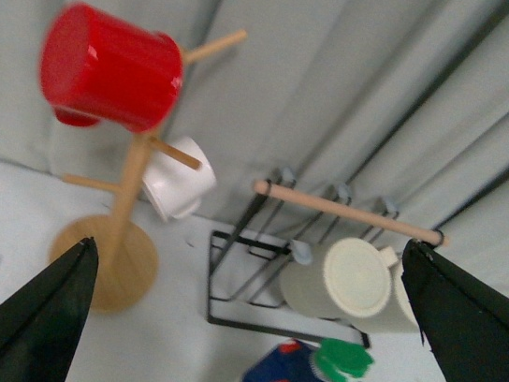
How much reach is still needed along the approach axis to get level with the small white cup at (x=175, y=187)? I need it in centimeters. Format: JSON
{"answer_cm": 22.4}
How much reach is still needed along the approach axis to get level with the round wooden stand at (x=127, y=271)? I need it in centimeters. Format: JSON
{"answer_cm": 23.5}
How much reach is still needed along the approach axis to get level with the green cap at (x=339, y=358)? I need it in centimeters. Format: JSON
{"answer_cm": 6.0}
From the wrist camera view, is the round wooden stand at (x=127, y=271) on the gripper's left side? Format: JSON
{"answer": true}
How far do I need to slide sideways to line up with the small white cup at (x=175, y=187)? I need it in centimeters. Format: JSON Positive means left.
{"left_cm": 4.1}
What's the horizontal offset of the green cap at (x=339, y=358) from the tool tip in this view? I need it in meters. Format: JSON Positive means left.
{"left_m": -0.071}
